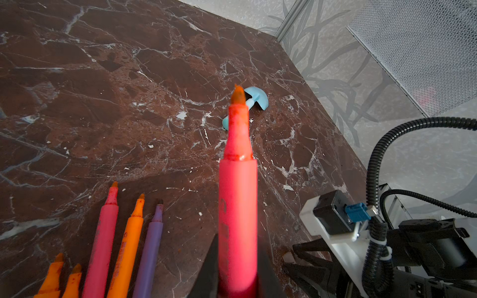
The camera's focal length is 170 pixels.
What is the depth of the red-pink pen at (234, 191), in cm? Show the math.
True span ≈ 1.4 cm
Endpoints: (218, 191), (257, 191)
Span in pixels = 257 - 218 = 39 px
Distance = focal length * true span / span in pixels = 170 * 1.4 / 39 = 6.1 cm
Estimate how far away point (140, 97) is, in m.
0.268
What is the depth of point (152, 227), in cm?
18.7
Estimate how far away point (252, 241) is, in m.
0.061
